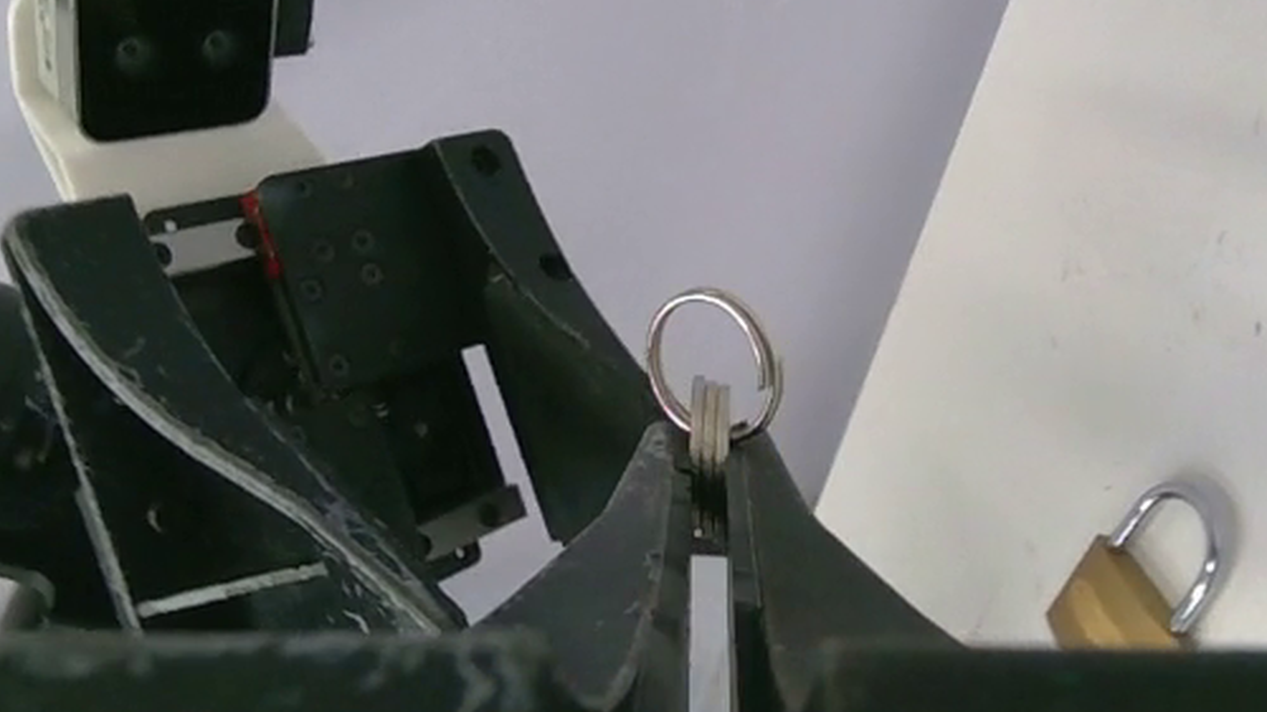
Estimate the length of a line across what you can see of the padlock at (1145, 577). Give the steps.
Real size ≈ 5.6 cm
Edges: (1092, 544), (1202, 612)
Apparent size = √((1202 - 1092)² + (612 - 544)²) = 129 px
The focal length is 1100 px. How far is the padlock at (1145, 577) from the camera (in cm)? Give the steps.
Distance from the camera = focal length · real size / apparent size = 1100 · 5.6 / 129 = 47.8 cm
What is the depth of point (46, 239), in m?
0.205
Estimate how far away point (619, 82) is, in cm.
69.3
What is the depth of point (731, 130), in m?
0.725
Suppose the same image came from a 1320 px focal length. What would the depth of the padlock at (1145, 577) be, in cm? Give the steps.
Distance from the camera = focal length · real size / apparent size = 1320 · 5.6 / 129 = 57.3 cm
